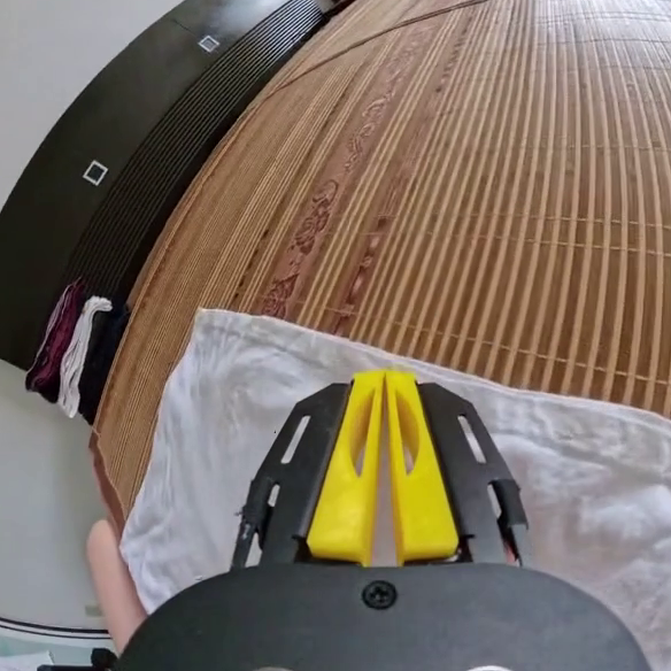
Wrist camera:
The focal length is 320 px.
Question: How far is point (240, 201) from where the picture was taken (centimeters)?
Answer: 57.6 cm.

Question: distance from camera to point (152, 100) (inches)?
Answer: 41.2 in.

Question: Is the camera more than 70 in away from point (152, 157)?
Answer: No.

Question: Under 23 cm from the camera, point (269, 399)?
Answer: No.

